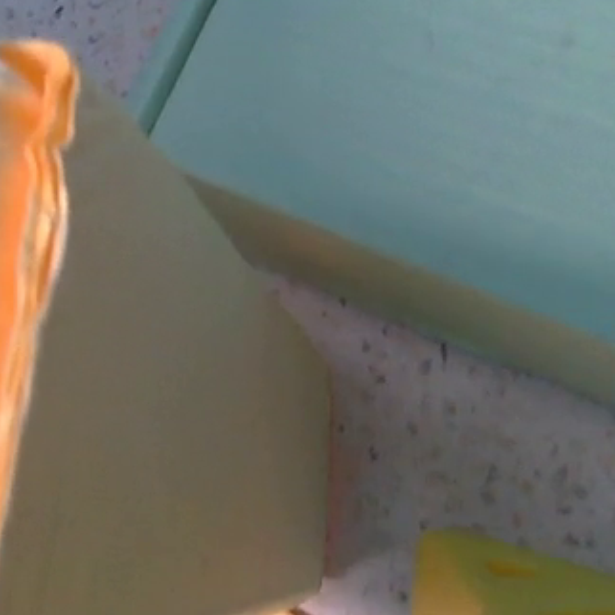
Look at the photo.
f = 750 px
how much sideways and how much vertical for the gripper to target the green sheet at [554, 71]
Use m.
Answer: right: 0.040 m, up: 0.055 m
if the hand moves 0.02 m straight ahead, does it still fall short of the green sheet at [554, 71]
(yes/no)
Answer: yes
